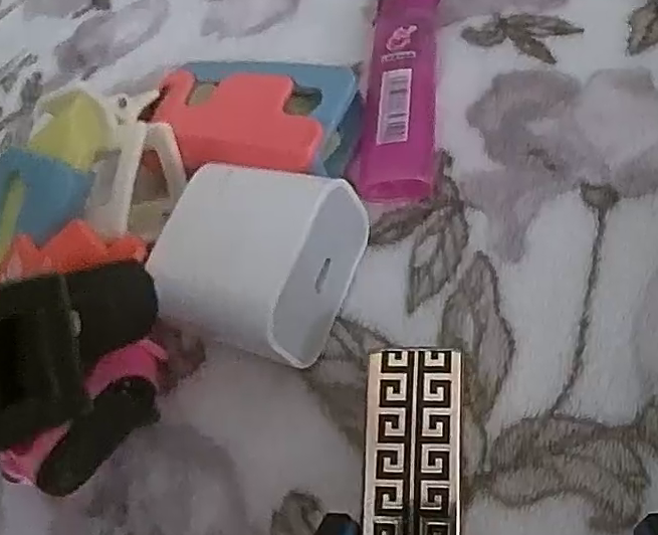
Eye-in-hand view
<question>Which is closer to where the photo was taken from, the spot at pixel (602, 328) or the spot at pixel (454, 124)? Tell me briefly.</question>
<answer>The spot at pixel (602, 328) is closer.</answer>
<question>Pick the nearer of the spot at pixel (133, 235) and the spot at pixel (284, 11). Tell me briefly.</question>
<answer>The nearer one is the spot at pixel (133, 235).</answer>
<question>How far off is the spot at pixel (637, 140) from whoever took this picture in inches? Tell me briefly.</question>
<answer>That's 5.8 inches.</answer>
